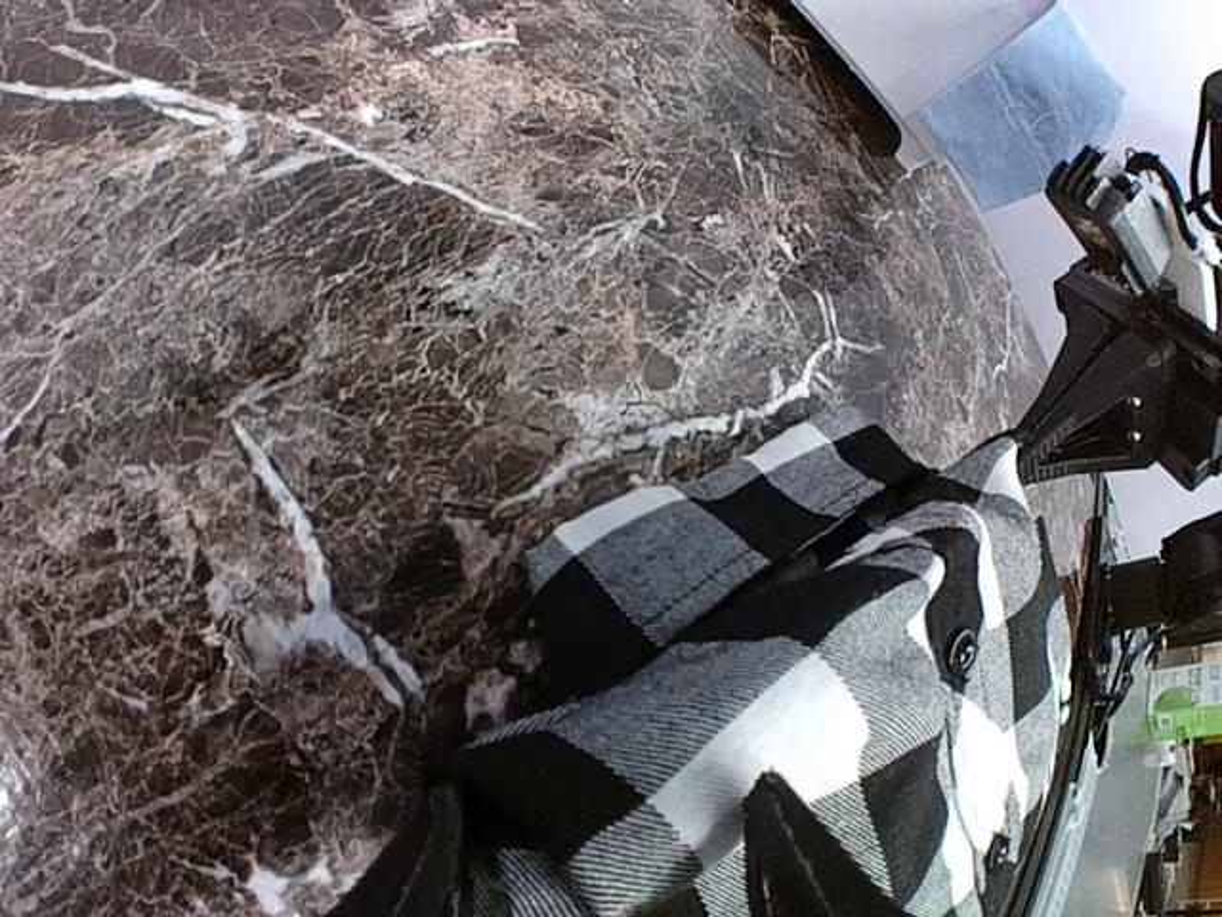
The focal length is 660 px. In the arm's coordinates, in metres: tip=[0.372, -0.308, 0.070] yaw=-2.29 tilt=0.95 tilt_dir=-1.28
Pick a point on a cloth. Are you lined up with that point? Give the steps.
Cloth: pixel (732, 650)
Going straight down, the gripper lands at: (610, 808)
Error right in the picture ≈ 0.021 m
Error up in the picture ≈ 0.024 m
Picture right, in the arm's axes = (cos(yaw), sin(yaw)) = (cos(-2.29), sin(-2.29)) = (-0.659, -0.752)
Picture up, in the arm's axes = (-sin(yaw), cos(yaw)) = (0.752, -0.659)
Move = error right × picture right + error up × picture up = 0.021 × (-0.659, -0.752) + 0.024 × (0.752, -0.659) = (0.004, -0.032) m
Target = tip + move = (0.372, -0.308) + (0.004, -0.032) = (0.376, -0.340) m
Length of the move = √(0.004² + (-0.032)²) = 0.032 m
Lined up (within 0.02 m)? 0.032 ≥ 0.02, so no
